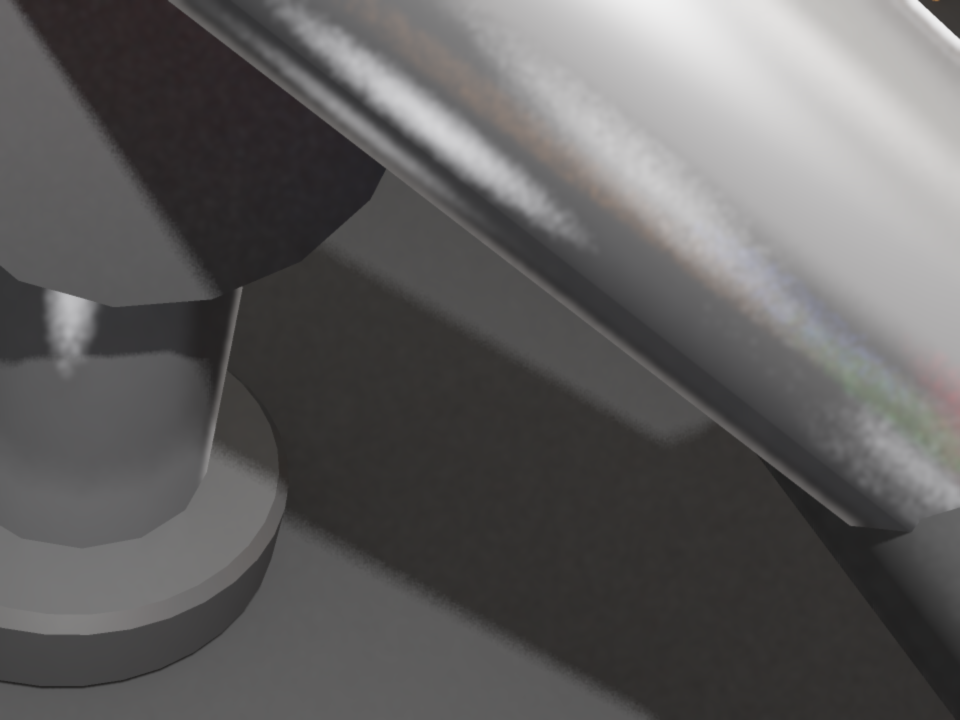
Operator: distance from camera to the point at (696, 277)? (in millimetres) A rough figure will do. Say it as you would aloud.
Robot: one hundred seventy-eight millimetres
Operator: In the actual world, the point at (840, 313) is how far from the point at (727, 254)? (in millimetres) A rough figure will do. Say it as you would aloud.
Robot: twenty millimetres
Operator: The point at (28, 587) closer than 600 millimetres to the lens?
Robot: yes
